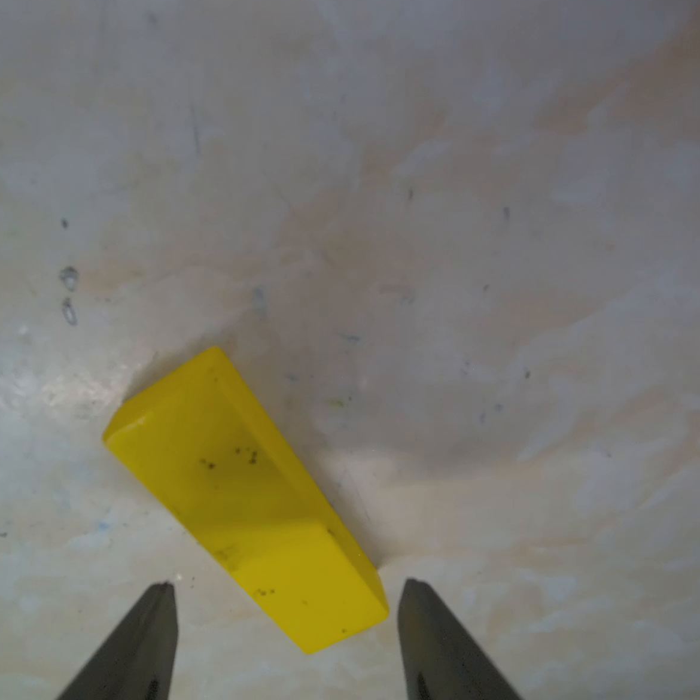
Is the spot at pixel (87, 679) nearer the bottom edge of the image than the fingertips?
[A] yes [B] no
[A]
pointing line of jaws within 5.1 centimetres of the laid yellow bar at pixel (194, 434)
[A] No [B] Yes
[B]
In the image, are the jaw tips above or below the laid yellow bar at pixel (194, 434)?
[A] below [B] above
[A]
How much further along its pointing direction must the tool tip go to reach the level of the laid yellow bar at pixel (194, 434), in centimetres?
0.6 centimetres
